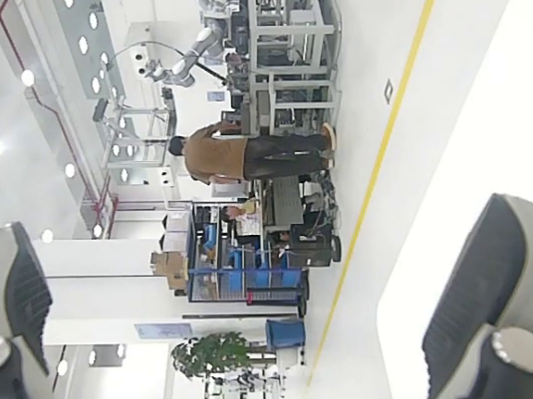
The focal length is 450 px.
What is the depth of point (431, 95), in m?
2.136
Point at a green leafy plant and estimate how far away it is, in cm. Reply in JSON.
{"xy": [214, 353], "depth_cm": 606.7}
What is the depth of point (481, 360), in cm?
7.5
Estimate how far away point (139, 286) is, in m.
5.961
